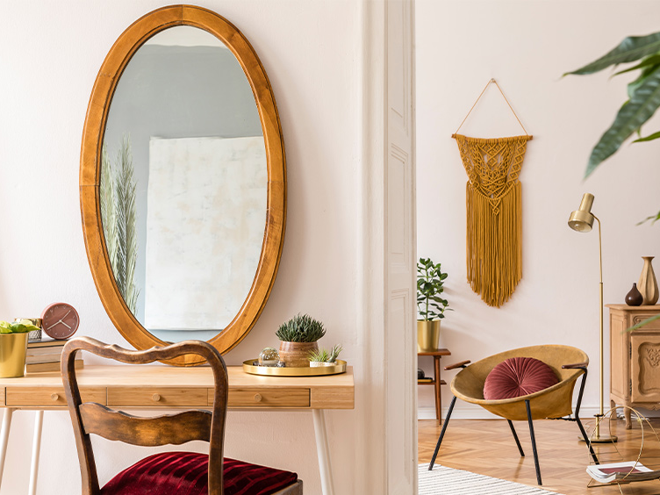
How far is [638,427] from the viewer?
15.2 ft

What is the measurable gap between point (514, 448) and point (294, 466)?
2.18 meters

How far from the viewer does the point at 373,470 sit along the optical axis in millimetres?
2324

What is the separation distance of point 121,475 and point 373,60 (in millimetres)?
1642

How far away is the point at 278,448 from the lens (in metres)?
2.42

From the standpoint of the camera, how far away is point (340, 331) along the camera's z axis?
2417 mm

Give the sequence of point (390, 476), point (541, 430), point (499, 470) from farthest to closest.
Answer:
point (541, 430)
point (499, 470)
point (390, 476)

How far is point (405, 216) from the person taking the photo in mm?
2595

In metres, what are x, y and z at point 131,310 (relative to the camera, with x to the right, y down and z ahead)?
(-0.76, 0.24, 2.42)

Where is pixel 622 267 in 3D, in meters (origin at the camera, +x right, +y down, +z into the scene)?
(2.28, 0.15, 4.98)

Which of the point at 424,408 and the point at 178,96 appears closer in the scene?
the point at 178,96

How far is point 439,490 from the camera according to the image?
128 inches

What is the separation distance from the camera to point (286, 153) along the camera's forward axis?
95.9 inches

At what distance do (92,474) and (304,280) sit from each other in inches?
41.1

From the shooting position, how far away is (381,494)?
2.31 metres

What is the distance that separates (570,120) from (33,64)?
13.0ft

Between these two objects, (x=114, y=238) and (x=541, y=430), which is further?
(x=541, y=430)

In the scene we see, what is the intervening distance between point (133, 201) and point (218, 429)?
121 cm

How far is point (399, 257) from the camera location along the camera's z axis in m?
2.53

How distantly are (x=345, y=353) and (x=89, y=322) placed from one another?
101 centimetres

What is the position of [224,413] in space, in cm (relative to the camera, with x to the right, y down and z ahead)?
(-26, 40, 154)

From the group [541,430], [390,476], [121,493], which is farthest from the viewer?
[541,430]

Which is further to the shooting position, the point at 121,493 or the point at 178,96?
the point at 178,96
